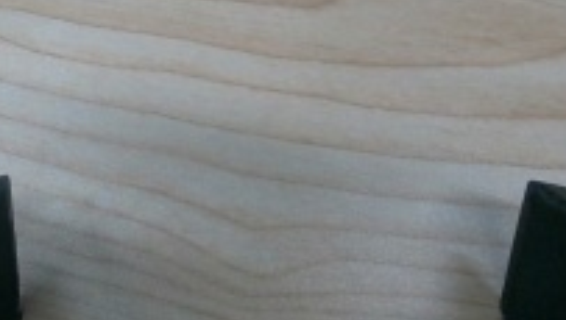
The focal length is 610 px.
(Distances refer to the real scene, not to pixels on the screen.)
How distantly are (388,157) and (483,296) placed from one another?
0.030 m

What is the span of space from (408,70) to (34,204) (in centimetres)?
7.9

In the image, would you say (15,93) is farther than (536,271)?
Yes

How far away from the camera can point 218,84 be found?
4.86 inches

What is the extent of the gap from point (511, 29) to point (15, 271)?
0.113 meters

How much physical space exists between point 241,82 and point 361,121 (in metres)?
0.025

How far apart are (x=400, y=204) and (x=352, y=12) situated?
0.046 m

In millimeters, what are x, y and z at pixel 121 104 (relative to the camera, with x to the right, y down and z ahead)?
(-32, -11, 118)

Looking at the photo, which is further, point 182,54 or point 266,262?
point 182,54

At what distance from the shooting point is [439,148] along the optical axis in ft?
0.399

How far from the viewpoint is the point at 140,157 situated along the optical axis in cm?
11.3

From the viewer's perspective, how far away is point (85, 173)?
0.110m

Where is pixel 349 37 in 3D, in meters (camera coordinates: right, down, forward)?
(0.014, -0.026, 0.133)

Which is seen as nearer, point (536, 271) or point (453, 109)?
point (536, 271)

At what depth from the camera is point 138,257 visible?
0.339ft

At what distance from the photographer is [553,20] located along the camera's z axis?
0.142 meters

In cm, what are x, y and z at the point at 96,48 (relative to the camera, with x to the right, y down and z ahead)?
(-3.9, -2.4, 12.5)

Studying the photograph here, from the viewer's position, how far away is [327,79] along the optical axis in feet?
0.417

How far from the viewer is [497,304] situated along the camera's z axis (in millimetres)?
107

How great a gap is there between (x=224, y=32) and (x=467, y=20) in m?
0.053

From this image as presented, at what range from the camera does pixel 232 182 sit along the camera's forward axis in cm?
11.3
